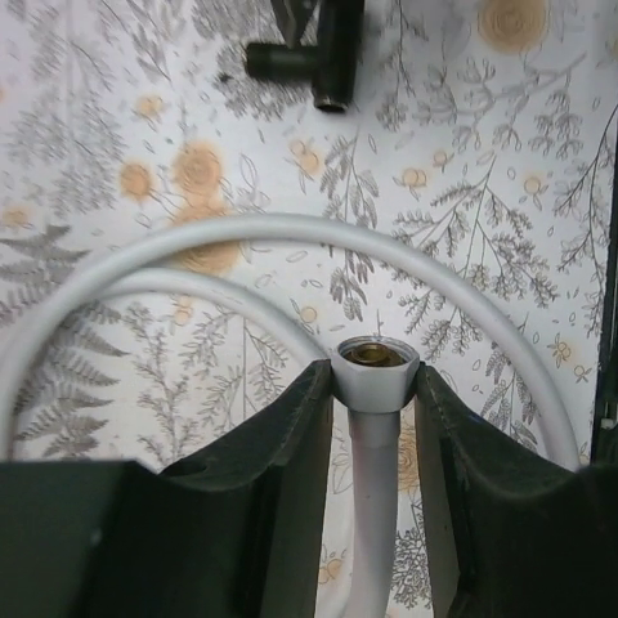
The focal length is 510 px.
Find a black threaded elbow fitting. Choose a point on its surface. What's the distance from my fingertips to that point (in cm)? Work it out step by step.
Where the fingertips would meet: at (374, 374), depth ≈ 14.9 cm
Black threaded elbow fitting: at (331, 58), depth ≈ 26.9 cm
Forward = object depth - fingertip depth = 26.9 - 14.9 = 12.0 cm
Right of the fingertips ≈ -2.4 cm
Down from the fingertips ≈ -15.5 cm
Distance = √(forward² + right² + down²) = √(12.0² + (-2.4)² + (-15.5)²) = 19.7 cm
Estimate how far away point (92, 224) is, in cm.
30.4
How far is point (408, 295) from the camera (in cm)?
29.1
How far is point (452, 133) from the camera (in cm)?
28.9
